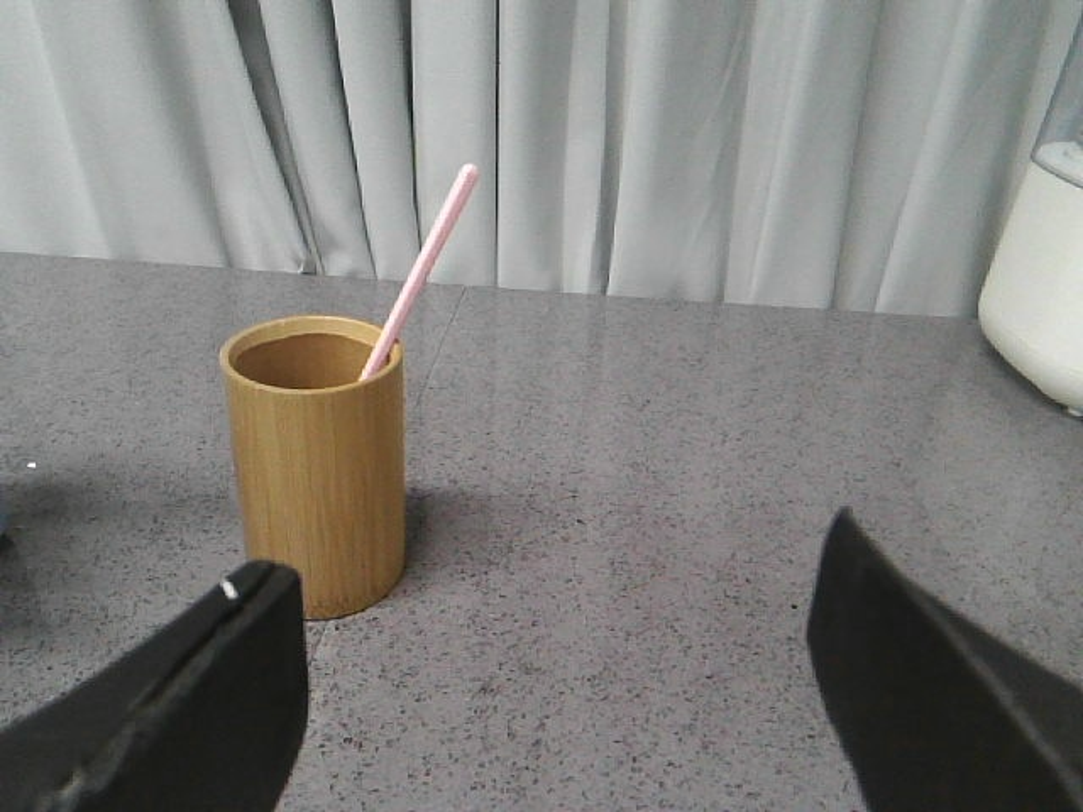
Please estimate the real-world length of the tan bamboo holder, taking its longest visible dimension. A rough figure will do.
15 cm

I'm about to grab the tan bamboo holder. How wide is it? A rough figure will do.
8 cm

